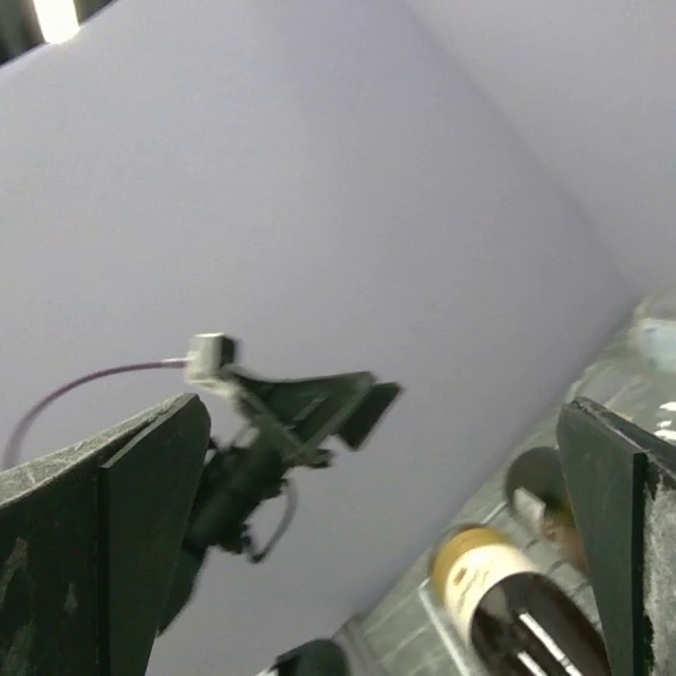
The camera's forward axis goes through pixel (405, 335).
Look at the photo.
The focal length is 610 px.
Output the position of the wine bottle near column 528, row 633 relative to the camera: x, y, z in mm, axes x right, y down, z forward.
Answer: 74, 179, 365
